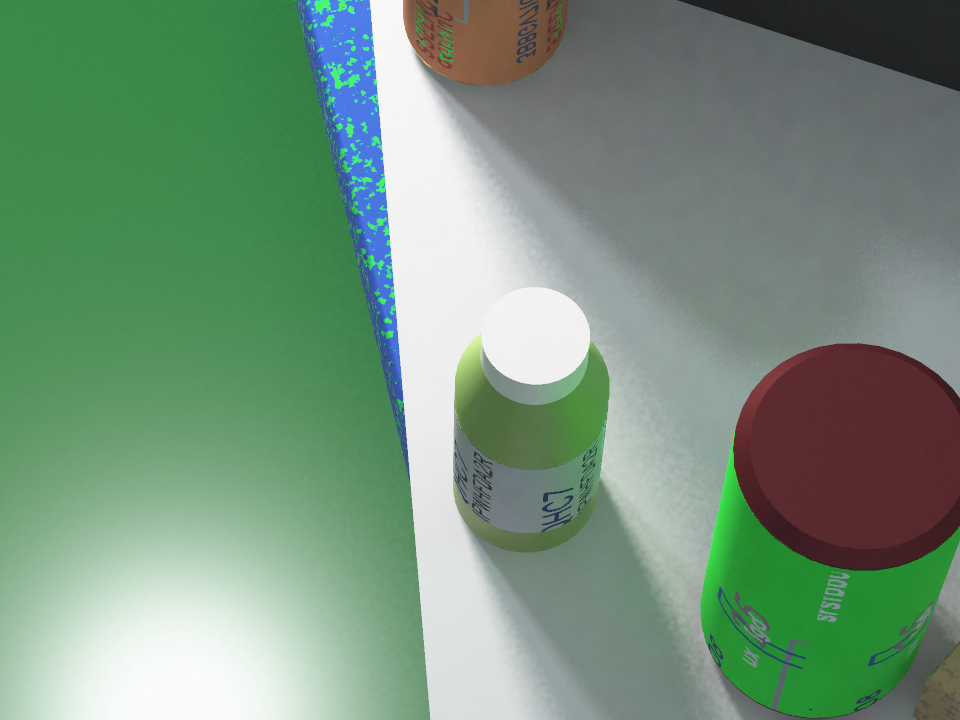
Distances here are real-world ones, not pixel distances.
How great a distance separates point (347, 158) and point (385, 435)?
2.812 ft

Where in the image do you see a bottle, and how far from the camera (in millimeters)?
(529, 423), 900 millimeters

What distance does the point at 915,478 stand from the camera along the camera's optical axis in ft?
2.786

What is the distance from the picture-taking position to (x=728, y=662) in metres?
0.939

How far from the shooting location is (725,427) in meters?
0.990

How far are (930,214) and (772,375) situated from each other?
0.179m

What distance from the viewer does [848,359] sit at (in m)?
0.864

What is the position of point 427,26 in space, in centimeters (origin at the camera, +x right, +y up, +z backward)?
(-1.7, 10.5, -101.9)

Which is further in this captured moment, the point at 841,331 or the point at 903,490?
the point at 841,331

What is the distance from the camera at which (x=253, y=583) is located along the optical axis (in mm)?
1839

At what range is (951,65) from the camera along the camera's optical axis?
3.388 feet

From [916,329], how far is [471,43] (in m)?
0.166

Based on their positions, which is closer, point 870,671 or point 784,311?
point 870,671

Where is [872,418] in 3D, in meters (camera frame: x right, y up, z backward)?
(0.104, -0.016, -0.857)

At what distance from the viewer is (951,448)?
2.800 ft

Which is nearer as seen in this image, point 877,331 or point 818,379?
point 818,379

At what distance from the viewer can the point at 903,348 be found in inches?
39.48

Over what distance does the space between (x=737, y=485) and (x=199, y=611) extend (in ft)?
3.307
